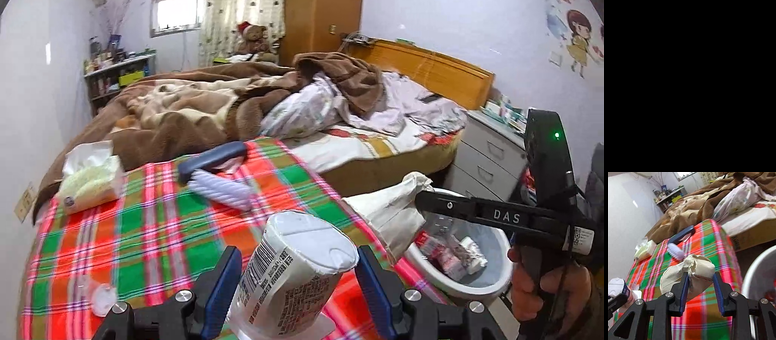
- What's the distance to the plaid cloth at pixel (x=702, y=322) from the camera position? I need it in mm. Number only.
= 175
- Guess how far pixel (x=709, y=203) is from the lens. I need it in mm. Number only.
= 545
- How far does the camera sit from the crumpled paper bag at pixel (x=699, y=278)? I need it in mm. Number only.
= 122
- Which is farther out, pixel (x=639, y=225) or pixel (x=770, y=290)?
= pixel (x=639, y=225)
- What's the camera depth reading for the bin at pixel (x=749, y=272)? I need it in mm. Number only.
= 183
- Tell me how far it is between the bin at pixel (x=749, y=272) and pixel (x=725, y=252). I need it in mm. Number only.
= 105
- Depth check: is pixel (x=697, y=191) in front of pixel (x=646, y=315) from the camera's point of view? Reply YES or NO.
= NO.
